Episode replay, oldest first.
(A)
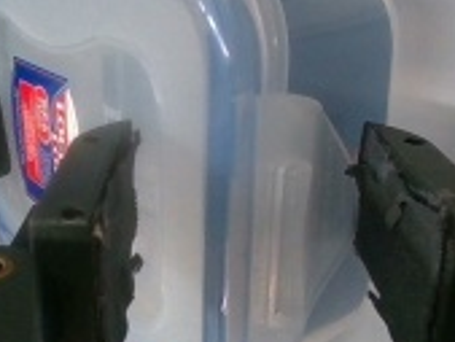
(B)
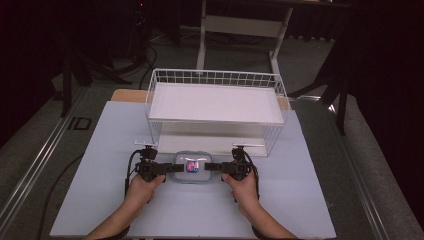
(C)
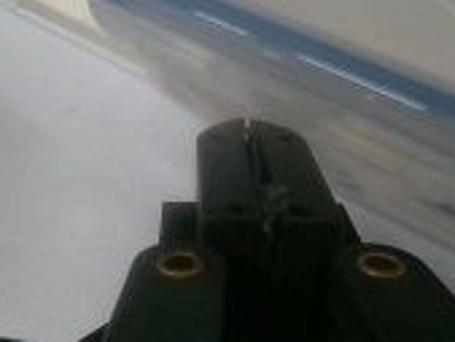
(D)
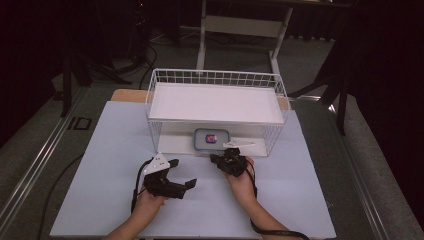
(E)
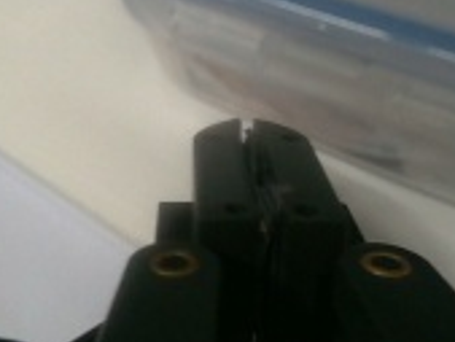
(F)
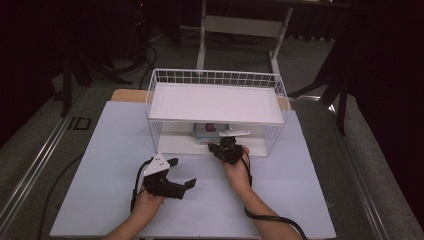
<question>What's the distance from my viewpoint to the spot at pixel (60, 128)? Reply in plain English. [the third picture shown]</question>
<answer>Looks like 0.177 meters.</answer>
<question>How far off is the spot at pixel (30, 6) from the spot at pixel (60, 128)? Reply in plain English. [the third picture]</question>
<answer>My estimate is 0.050 meters.</answer>
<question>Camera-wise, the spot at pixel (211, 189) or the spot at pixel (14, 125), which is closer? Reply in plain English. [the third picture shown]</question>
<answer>I'd say the spot at pixel (211, 189).</answer>
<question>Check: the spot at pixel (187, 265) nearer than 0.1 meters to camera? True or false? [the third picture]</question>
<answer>true</answer>
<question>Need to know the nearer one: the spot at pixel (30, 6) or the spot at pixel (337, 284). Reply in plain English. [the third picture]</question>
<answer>The spot at pixel (337, 284), by the look of it.</answer>
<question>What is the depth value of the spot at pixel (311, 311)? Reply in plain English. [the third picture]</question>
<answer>About 0.079 meters.</answer>
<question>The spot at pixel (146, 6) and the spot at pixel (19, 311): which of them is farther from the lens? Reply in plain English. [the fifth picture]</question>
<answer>The farther one is the spot at pixel (19, 311).</answer>
